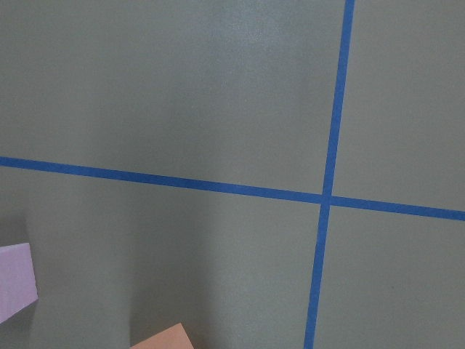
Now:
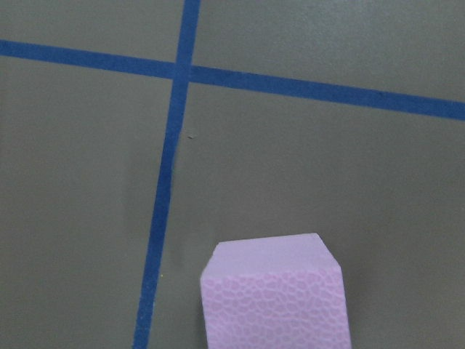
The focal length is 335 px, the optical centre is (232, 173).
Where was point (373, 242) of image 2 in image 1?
[60, 246]
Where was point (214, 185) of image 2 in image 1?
out of view
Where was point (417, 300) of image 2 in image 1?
[85, 277]
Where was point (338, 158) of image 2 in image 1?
[39, 200]
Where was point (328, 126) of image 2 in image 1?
[33, 183]
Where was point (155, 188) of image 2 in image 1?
out of view
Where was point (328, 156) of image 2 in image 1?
[34, 199]
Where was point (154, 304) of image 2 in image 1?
out of view
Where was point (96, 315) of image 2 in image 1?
out of view
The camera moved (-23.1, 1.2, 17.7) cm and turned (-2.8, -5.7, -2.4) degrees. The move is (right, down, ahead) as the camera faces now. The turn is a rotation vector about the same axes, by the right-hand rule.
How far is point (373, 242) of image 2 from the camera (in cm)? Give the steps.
Same point in image 1: (60, 246)
Lens distortion: small
With the camera's turn undone = (60, 246) rotated by (2.8, 5.7, 2.4) degrees = (99, 220)
Parallax in x = 99 − 373 = -274 px
Pixels from centre = 99 − 232 = -133 px
Depth = (focal length × move right − pixels from centre × move ahead) ÷ parallax = (335 × (-23.1) − (-133) × 17.7) ÷ (-274) = (-7738.5 − (-2354.1)) ÷ (-274) = -5384.4 ÷ (-274) = 19.7 cm
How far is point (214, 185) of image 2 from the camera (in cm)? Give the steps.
Same point in image 1: out of view, so can't triangulate
Depth ≈ 20.4 cm
